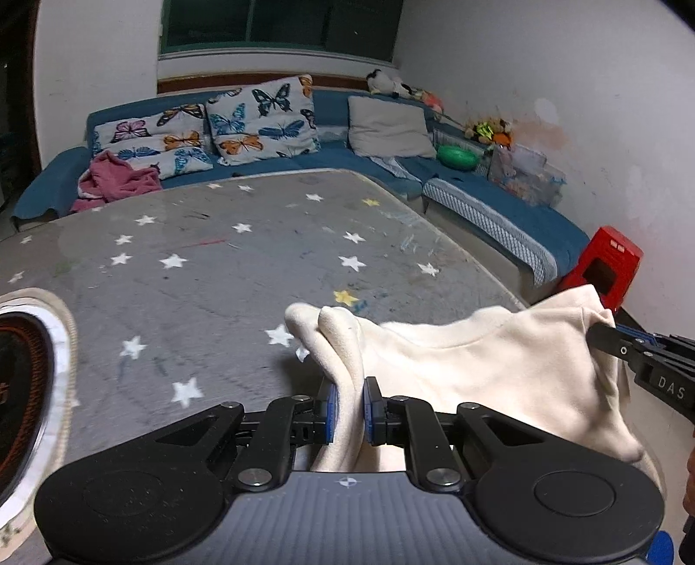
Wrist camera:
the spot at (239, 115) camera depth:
1.41 meters
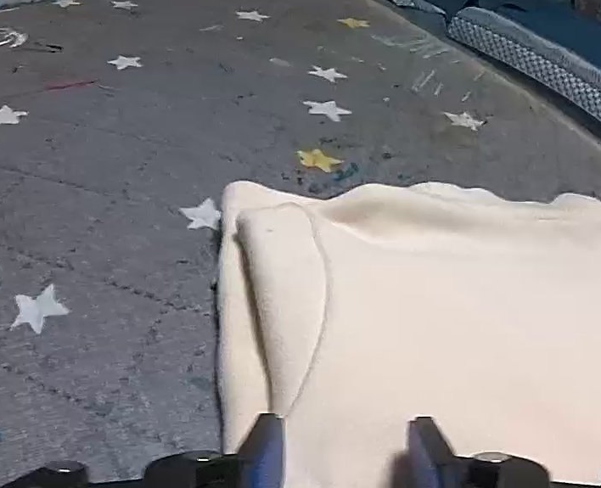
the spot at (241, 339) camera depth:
0.21 meters
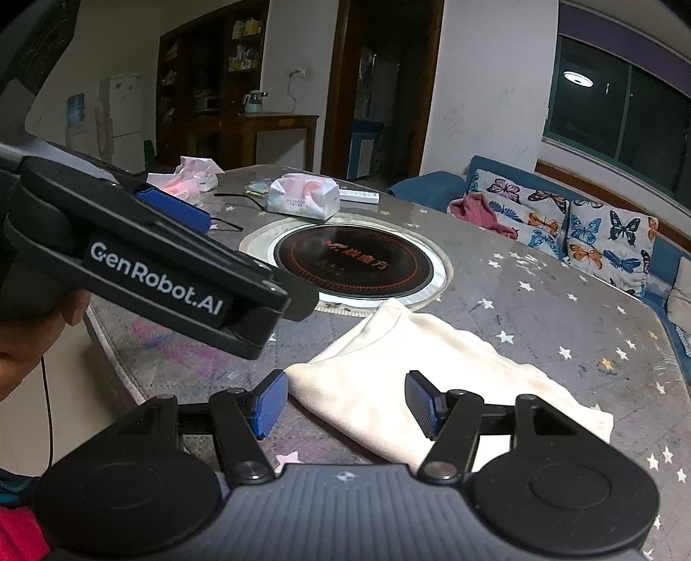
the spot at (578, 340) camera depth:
0.35 meters
